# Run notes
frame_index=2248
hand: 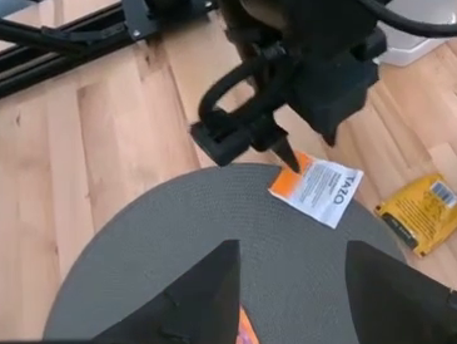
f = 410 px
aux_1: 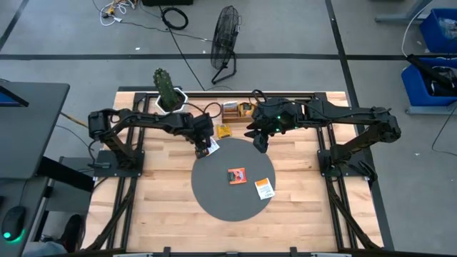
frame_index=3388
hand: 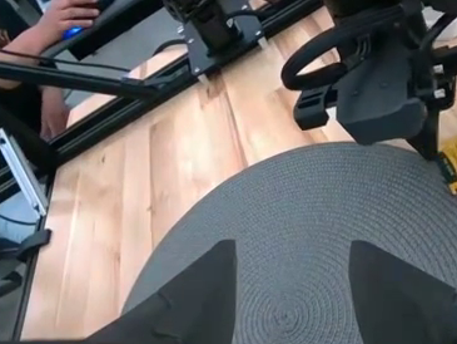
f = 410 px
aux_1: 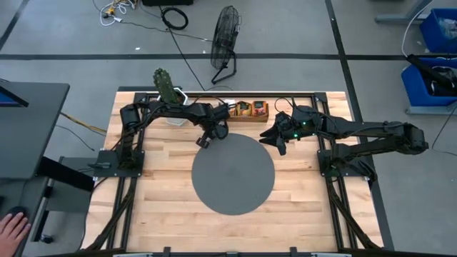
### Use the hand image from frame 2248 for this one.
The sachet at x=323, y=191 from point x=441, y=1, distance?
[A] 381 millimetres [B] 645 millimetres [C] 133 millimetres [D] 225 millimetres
[D] 225 millimetres

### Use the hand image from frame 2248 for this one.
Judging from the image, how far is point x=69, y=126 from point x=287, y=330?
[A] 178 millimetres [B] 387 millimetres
[B] 387 millimetres

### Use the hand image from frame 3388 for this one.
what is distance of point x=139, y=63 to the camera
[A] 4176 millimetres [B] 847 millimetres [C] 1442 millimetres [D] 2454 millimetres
[B] 847 millimetres

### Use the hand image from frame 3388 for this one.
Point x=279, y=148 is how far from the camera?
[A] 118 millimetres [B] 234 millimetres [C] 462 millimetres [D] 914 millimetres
[C] 462 millimetres

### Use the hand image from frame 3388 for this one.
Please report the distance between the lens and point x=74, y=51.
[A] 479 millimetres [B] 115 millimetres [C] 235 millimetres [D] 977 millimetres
[D] 977 millimetres

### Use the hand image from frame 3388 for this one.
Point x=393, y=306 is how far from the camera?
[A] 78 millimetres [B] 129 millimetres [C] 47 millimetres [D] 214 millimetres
[A] 78 millimetres

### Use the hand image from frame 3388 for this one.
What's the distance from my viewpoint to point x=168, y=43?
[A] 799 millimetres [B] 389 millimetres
[A] 799 millimetres

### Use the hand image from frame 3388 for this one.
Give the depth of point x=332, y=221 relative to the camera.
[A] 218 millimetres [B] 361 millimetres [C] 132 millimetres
[B] 361 millimetres

